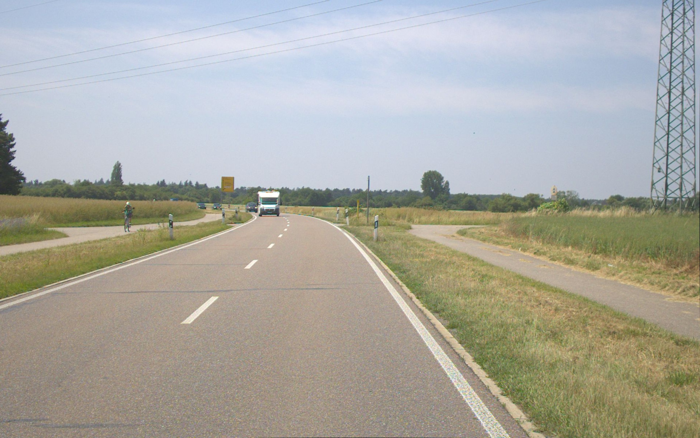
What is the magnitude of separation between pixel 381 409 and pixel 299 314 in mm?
7173

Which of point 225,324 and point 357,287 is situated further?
point 357,287

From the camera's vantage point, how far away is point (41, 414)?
8.79 meters

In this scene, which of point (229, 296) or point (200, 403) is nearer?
point (200, 403)

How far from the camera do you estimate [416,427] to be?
8330 millimetres

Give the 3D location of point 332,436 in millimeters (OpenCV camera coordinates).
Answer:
(-96, 1420, 8054)

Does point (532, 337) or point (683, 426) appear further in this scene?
point (532, 337)

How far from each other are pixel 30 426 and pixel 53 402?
102 centimetres

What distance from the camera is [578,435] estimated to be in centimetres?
782

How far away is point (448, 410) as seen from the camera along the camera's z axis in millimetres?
9093

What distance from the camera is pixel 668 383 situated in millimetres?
9786

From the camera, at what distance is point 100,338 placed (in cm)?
1350

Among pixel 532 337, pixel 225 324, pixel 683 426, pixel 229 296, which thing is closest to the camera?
pixel 683 426

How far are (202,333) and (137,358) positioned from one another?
7.40 ft

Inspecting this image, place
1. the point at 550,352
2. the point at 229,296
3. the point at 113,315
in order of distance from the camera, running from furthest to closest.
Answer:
the point at 229,296
the point at 113,315
the point at 550,352

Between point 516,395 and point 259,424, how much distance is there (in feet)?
7.70

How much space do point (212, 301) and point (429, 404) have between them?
930 centimetres

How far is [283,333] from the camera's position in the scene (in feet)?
46.2

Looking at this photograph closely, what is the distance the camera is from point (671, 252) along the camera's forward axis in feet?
107

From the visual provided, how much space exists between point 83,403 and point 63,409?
184 mm

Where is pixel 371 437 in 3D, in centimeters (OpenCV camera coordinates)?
(15, 141, 799)

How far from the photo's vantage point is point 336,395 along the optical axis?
31.6ft

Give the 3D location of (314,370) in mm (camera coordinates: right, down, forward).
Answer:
(-294, 1361, 10989)
